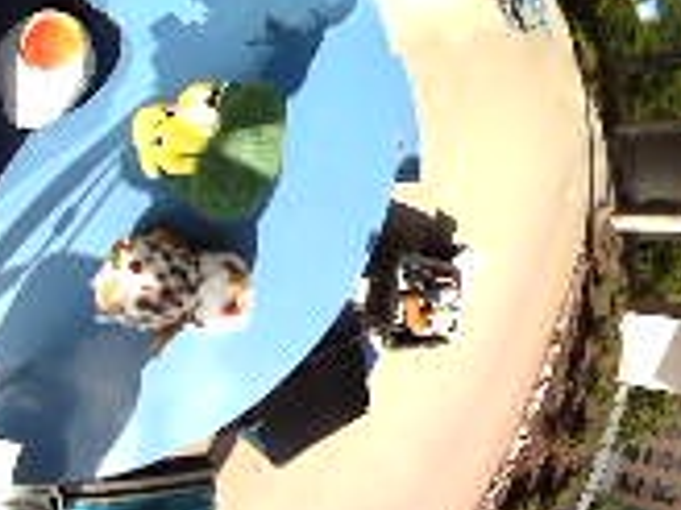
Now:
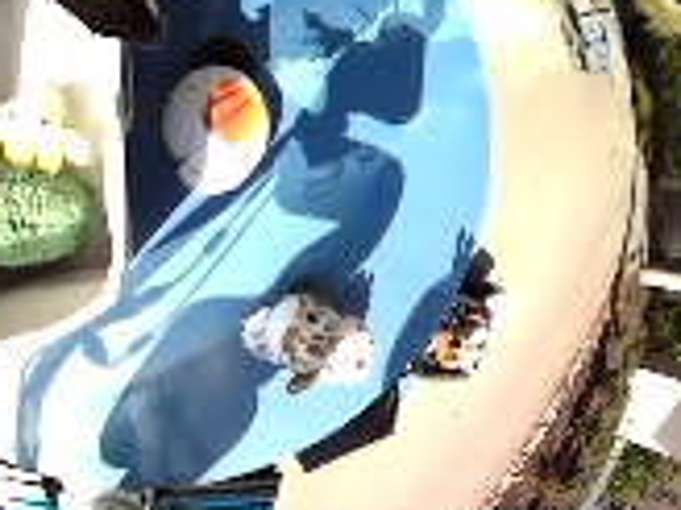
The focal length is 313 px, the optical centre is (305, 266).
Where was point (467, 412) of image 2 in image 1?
[454, 379]
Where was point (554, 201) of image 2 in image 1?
[508, 157]
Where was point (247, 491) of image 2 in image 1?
[176, 487]
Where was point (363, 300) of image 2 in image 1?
[253, 239]
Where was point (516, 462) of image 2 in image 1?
[521, 425]
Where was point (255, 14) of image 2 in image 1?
out of view
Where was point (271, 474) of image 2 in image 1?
[201, 465]
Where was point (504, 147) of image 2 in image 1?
[446, 107]
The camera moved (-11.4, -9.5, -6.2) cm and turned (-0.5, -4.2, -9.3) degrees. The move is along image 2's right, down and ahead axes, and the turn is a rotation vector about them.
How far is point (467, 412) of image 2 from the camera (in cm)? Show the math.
In image 1: (454, 379)
Lens distortion: too large to triangulate
Depth ≈ 218.0 cm
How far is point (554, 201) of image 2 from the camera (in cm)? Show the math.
In image 1: (508, 157)
Lens distortion: too large to triangulate
Depth ≈ 242.2 cm
